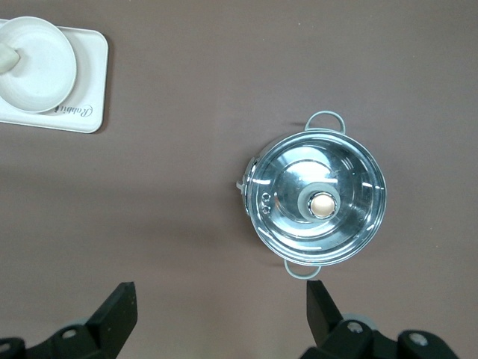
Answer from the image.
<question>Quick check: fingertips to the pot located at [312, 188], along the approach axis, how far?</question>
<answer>31 centimeters</answer>
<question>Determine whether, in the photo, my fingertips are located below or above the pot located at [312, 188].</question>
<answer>below</answer>
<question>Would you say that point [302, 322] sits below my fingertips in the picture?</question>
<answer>yes</answer>
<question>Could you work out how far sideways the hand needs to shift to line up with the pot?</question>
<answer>right by 13 centimeters</answer>
